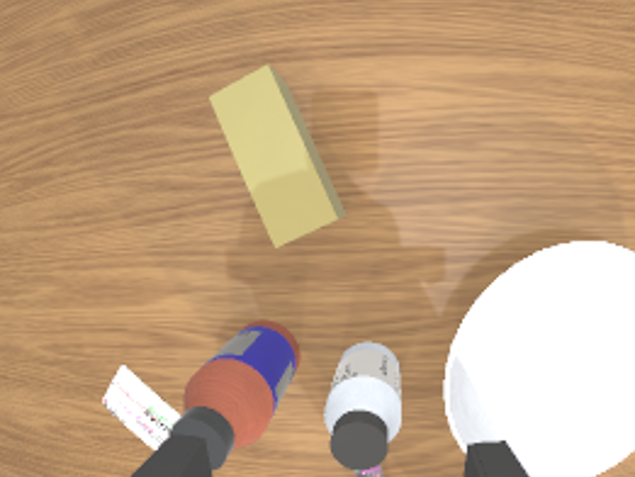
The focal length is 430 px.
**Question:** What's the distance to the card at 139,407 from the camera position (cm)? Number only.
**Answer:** 33.1

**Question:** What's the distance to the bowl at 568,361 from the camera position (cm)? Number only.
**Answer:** 26.4

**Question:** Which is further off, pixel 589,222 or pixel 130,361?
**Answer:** pixel 130,361

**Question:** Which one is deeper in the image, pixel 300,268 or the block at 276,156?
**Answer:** pixel 300,268

